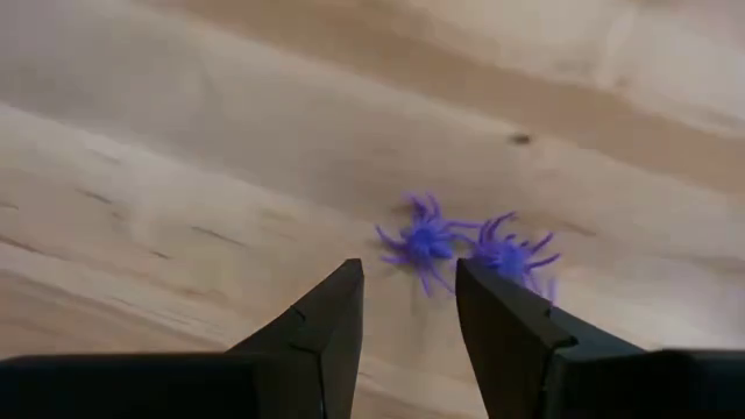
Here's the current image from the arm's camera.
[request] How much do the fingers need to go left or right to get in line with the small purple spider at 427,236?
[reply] right: 0.006 meters
